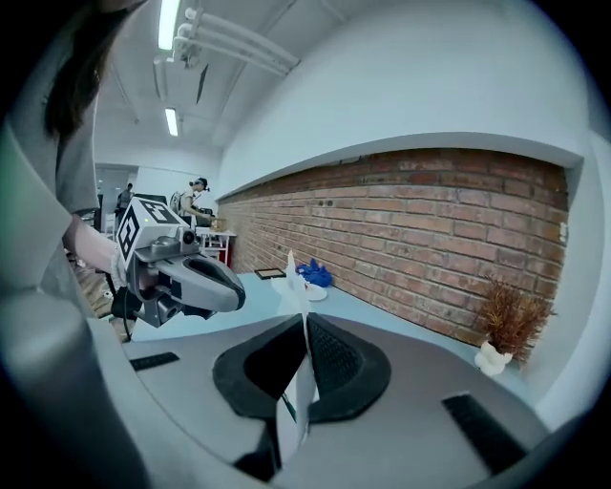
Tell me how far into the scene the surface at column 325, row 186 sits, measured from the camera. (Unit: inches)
About 32.6 inches.
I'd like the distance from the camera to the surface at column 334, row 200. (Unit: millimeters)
About 777 millimeters.
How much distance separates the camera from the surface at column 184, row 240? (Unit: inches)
About 6.4 inches.
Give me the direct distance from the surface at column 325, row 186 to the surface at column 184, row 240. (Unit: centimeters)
About 79.6 centimeters.
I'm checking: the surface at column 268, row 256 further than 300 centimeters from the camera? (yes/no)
No.
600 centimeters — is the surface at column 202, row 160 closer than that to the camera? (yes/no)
Yes.
